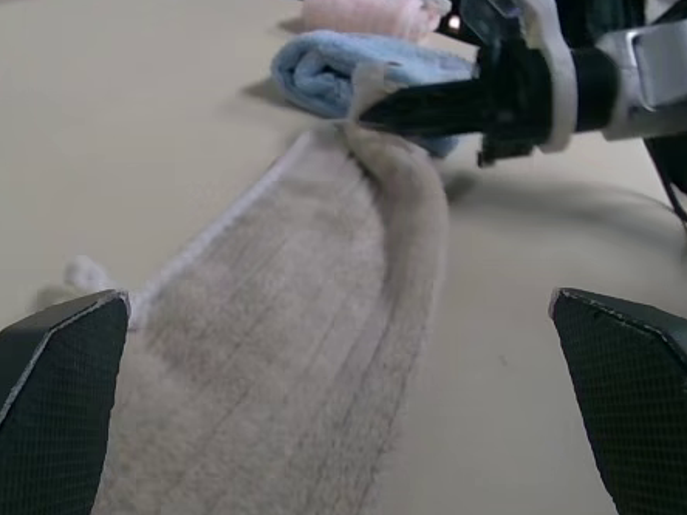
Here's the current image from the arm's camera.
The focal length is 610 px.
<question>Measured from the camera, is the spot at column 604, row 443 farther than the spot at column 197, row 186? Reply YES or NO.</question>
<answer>NO.</answer>
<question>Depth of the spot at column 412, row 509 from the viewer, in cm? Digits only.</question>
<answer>17.5</answer>
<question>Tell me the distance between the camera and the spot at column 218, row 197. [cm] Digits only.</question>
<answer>30.5</answer>
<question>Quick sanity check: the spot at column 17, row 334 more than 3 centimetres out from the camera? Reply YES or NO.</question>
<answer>YES.</answer>
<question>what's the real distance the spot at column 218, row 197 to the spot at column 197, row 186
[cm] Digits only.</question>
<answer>1.5</answer>
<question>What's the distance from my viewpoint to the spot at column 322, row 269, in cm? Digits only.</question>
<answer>26.6</answer>
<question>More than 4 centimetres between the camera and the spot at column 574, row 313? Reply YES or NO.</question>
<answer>YES.</answer>
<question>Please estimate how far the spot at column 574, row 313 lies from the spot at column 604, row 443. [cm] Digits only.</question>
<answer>2.0</answer>
